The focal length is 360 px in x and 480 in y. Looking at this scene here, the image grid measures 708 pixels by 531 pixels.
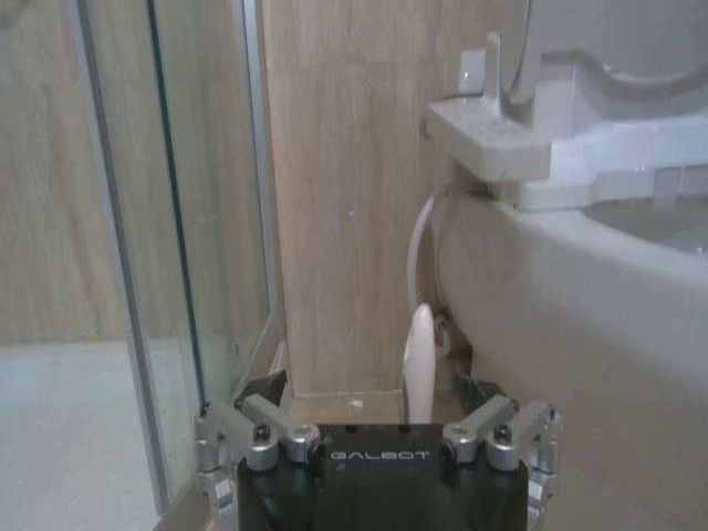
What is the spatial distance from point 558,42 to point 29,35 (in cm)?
98.4

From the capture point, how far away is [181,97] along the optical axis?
1.565 ft

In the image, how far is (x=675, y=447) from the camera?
27.4cm

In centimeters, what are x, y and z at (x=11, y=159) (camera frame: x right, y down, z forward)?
(-74.6, -18.2, 77.3)

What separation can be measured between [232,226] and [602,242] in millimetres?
590

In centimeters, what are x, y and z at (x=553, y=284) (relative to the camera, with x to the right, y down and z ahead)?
(20.5, 1.1, 36.8)

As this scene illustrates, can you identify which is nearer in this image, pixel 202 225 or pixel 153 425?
pixel 153 425

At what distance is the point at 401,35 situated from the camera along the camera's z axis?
737mm

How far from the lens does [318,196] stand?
77.0 cm

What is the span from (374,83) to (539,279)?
19.52 inches

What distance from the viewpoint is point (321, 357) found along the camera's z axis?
80.4 cm

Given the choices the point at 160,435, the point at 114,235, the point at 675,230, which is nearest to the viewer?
the point at 114,235

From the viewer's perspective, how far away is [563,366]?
36.3 cm

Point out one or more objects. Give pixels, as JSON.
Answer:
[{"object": "upright toilet brush", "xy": [420, 361]}]

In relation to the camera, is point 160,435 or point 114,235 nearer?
point 114,235

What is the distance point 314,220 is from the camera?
77.5cm

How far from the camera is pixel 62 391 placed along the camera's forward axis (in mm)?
703

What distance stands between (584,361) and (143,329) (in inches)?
17.43
